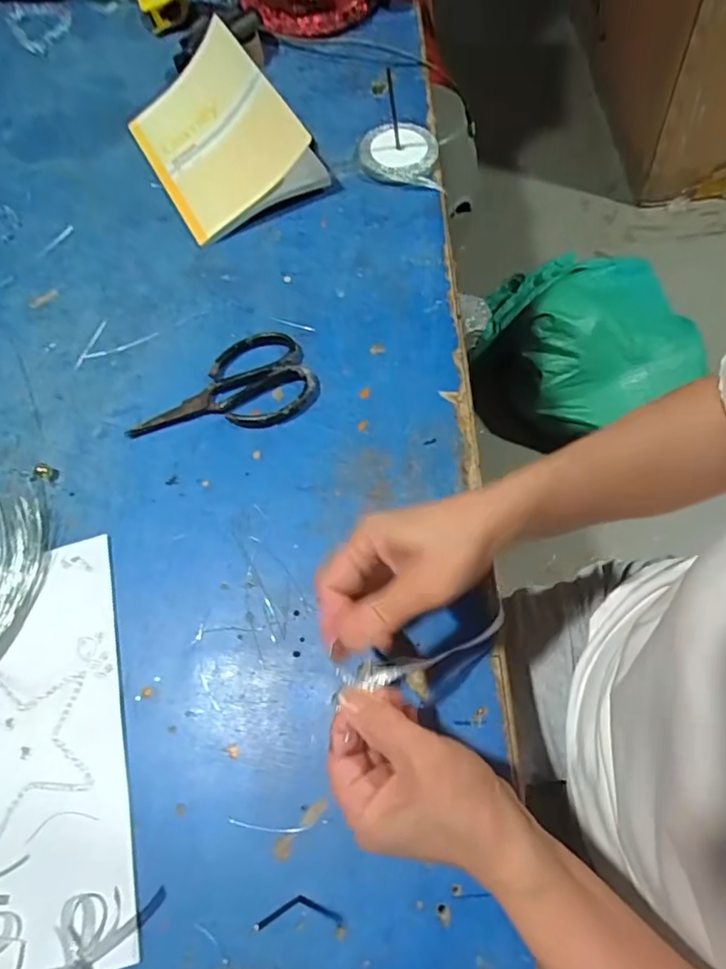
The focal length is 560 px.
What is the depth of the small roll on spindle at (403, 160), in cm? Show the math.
Edges: (358, 156), (438, 156)
Actual size ≈ 8.3 cm
Apparent size = 438 - 358 = 80 px
Distance = focal length * actual size / apparent size = 560 * 8.3 / 80 = 58.1 cm
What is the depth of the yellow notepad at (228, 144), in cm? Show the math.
Edges: (212, 15), (316, 189)
Actual size ≈ 20.4 cm
Apparent size = sqrt((316 - 212)^2 + (189 - 15)^2) = 203 px
Distance = focal length * actual size / apparent size = 560 * 20.4 / 203 = 56.3 cm
